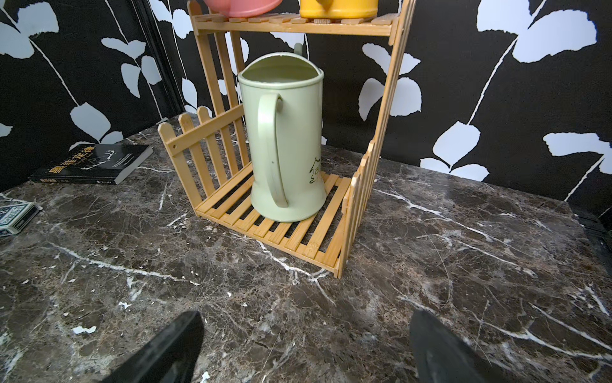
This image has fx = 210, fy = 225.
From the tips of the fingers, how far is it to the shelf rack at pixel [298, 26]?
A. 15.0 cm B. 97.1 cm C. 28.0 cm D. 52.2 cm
C
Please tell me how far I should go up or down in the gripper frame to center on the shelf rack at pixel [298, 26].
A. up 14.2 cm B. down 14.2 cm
A
